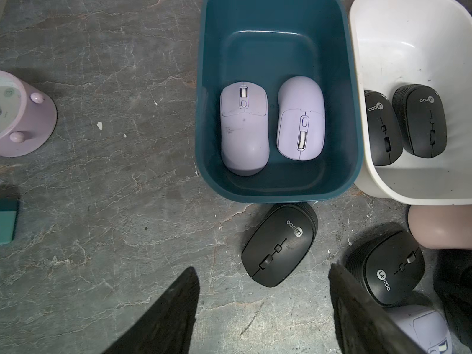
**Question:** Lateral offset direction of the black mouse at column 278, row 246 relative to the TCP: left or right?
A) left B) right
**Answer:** B) right

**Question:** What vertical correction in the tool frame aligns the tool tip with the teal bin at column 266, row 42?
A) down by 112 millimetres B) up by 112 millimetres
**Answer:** B) up by 112 millimetres

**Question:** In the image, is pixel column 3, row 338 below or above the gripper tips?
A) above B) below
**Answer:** B) below

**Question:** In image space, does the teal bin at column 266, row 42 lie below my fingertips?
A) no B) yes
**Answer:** A) no

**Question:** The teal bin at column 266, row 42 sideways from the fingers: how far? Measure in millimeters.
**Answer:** Right by 2 millimetres

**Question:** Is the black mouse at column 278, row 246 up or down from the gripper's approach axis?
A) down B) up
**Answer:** A) down

